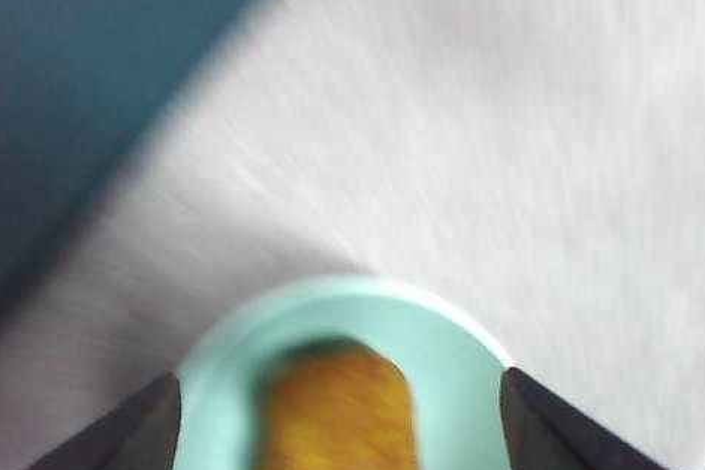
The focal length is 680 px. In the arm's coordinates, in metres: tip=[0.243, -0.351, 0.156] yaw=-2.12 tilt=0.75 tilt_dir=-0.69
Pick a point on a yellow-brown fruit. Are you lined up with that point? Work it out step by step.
Yellow-brown fruit: at (340, 458)
Spot straight below the gripper: (311, 433)
Gap right in the image: about 0.008 m
Gap up in the image: about -0.008 m
Image right, in the arm's axes = (cos(yaw), sin(yaw)) = (cos(-2.12), sin(-2.12)) = (-0.522, -0.853)
Image up, in the arm's axes = (-sin(yaw), cos(yaw)) = (0.853, -0.522)
Move = gap right * image right + gap up * image up = 0.008 * (-0.522, -0.853) + (-0.008) * (0.853, -0.522) = (-0.011, -0.003) m
Target = tip + move = (0.243, -0.351) + (-0.011, -0.003) = (0.232, -0.354) m
Distance to move = sqrt((-0.011)^2 + (-0.003)^2) = 0.011 m
Lined up (within 0.02 m)? 0.011 < 0.02, so yes
